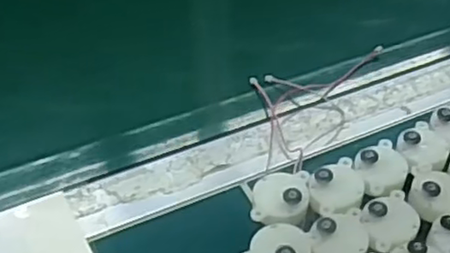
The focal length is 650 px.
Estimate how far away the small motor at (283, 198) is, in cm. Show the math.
Opposite edges: (250, 200), (309, 200)
Real span ≈ 3.4 cm
Span in the image = 309 − 250 = 59 px
Distance from the camera = focal length × real span ÷ span in the image = 650 × 3.4 ÷ 59 = 37.5 cm
